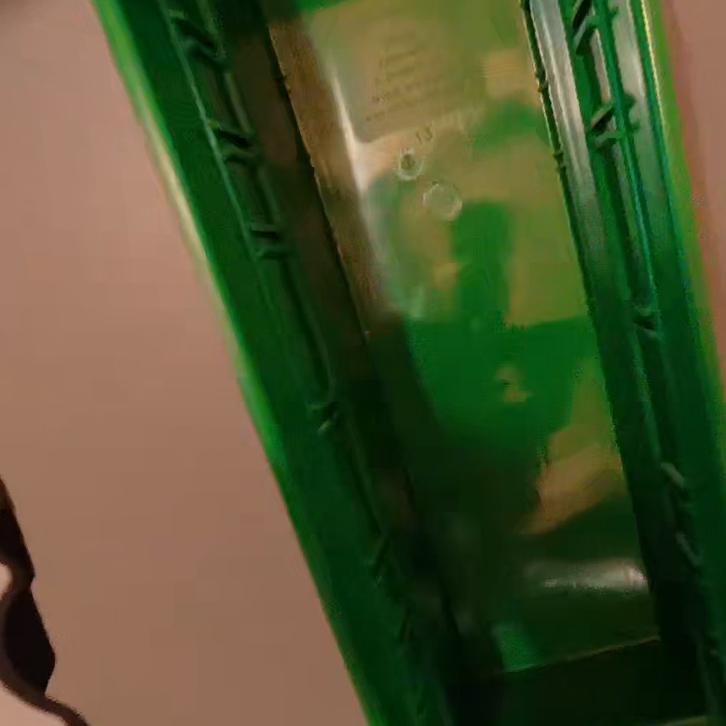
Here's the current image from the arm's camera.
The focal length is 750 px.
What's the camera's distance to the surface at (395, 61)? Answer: 25.2 centimetres
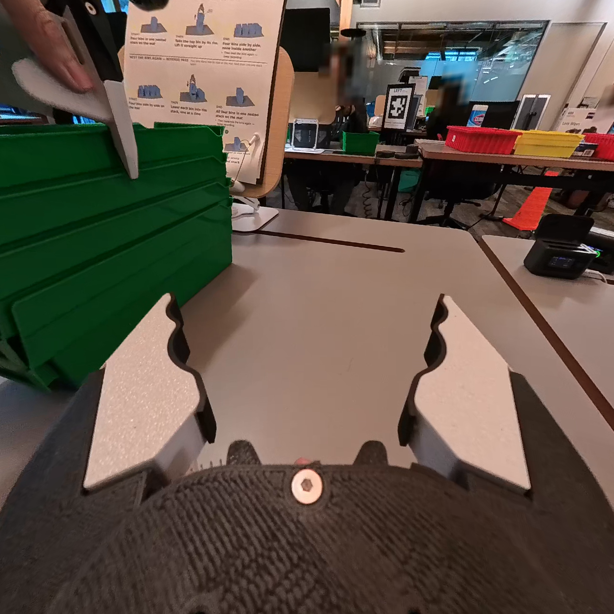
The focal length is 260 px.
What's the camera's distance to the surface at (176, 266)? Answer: 30.2 centimetres
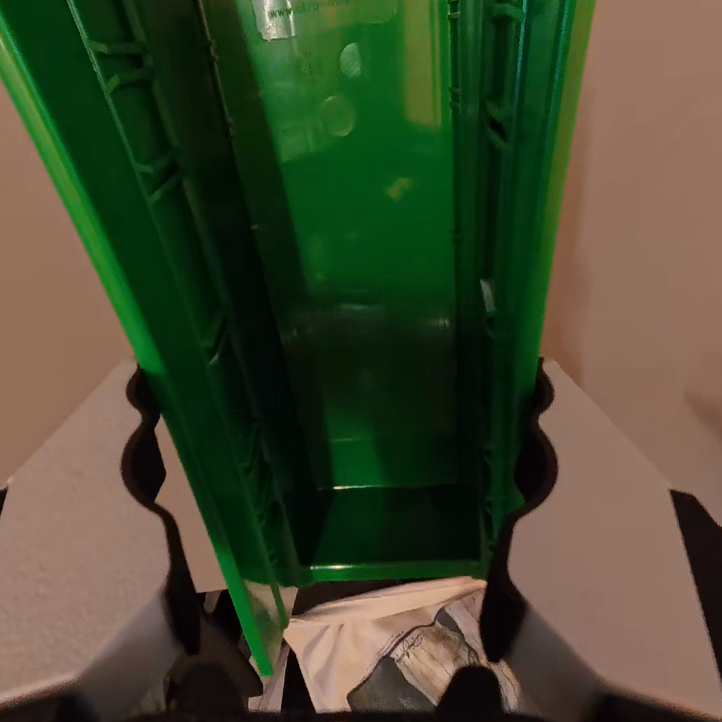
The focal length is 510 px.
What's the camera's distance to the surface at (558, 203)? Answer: 10.2 centimetres
